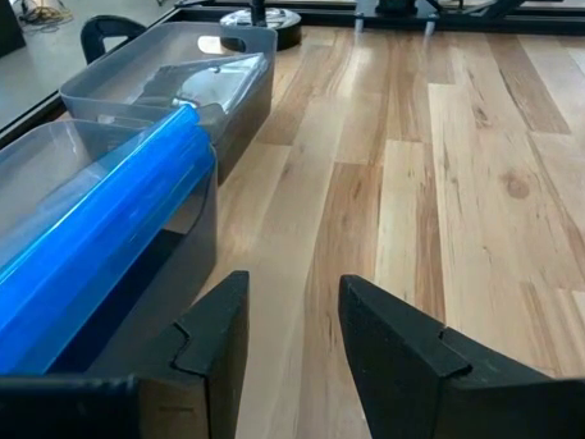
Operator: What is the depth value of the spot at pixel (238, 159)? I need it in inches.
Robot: around 15.5 inches
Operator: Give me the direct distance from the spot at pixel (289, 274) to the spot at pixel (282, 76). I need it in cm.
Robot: around 34.0 centimetres
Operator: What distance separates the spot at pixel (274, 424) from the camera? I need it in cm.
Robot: around 21.3 centimetres
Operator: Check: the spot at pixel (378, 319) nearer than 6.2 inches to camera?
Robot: yes
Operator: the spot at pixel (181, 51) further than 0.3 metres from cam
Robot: yes
